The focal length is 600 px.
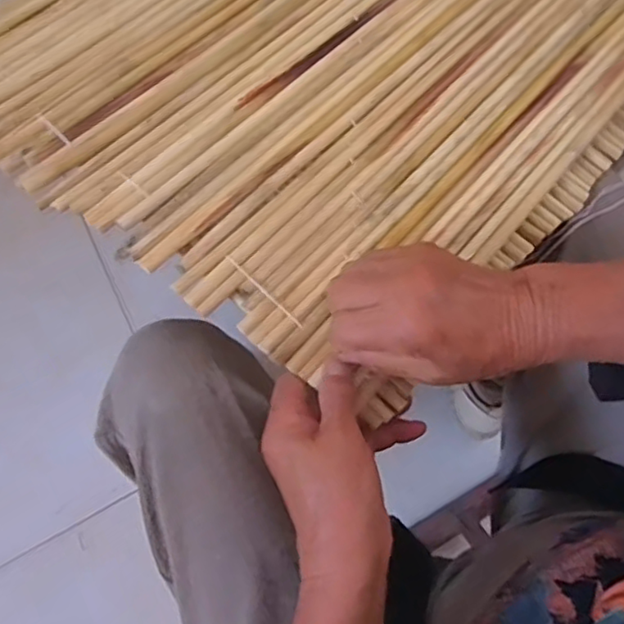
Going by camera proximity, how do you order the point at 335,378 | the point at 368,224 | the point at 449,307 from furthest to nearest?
1. the point at 368,224
2. the point at 335,378
3. the point at 449,307

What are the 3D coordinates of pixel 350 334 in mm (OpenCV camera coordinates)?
(21, 10, 321)

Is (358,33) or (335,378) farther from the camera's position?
(358,33)

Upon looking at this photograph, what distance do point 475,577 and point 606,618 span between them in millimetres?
101

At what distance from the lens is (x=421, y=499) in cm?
95.8

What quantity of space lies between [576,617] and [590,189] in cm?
26.5

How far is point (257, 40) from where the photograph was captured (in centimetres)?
42.4

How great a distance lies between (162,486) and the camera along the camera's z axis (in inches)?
14.97

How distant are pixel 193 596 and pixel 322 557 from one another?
11.0 cm

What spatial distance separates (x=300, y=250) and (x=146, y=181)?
113mm

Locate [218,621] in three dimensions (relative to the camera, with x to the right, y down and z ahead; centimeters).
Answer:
(-5.2, 17.1, 37.2)

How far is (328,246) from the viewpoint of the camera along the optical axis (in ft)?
1.27

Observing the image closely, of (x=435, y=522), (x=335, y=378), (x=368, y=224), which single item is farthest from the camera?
(x=435, y=522)

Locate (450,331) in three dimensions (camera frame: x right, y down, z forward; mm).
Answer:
(71, 8, 305)

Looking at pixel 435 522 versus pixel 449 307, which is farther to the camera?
pixel 435 522

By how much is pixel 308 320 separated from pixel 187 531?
13.9 centimetres

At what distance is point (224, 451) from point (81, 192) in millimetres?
189

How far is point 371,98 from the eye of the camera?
0.41m

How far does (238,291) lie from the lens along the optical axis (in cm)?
38.4

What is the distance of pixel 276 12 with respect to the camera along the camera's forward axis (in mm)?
431

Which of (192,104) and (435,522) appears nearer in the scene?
(192,104)

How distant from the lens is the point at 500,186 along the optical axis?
40.2 centimetres

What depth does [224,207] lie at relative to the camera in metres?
0.39
